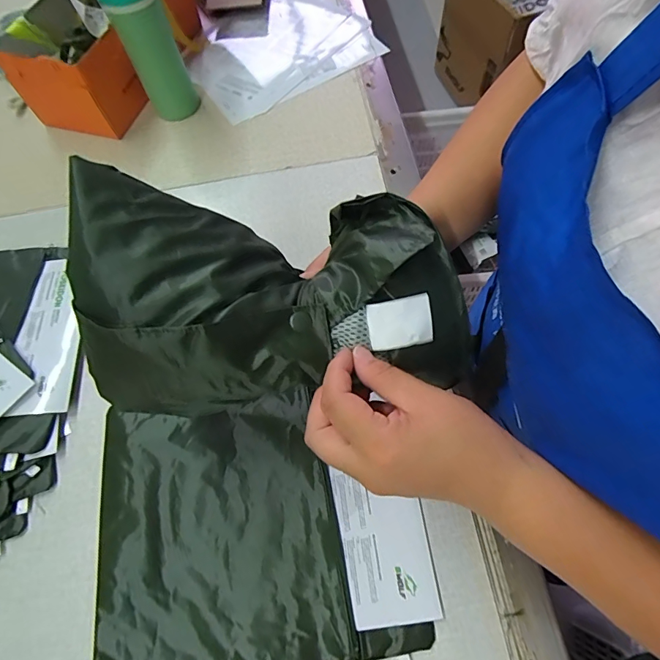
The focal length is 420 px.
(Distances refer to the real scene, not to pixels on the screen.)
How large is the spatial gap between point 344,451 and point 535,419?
0.357 ft

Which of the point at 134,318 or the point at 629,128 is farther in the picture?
the point at 134,318

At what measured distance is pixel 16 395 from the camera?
44.9cm

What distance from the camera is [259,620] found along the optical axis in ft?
1.221

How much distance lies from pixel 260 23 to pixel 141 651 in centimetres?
94.4

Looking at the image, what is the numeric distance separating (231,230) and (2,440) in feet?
1.184

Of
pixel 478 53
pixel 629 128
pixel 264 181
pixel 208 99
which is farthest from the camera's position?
pixel 478 53

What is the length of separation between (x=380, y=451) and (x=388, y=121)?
0.569 meters

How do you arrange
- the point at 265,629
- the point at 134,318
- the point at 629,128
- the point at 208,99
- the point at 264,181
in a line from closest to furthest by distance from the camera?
the point at 629,128 → the point at 134,318 → the point at 265,629 → the point at 264,181 → the point at 208,99

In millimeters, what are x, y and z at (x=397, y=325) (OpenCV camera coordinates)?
(42, -3, 262)

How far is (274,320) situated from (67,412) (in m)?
0.332

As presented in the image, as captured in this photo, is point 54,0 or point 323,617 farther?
point 54,0

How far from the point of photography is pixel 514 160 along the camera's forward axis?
0.771ft

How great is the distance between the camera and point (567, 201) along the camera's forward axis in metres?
0.184

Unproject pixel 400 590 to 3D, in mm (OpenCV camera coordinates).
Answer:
(62, 231, 370)

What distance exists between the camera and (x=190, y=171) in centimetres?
60.9

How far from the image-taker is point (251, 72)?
0.694 meters

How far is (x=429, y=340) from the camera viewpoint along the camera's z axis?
266mm

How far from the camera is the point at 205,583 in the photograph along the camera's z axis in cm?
38.7

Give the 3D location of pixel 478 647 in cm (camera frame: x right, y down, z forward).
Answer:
(12.7, 27.0, 35.6)

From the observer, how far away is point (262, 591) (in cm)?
38.1

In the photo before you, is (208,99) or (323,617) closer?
(323,617)

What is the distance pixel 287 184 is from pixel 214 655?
0.538m
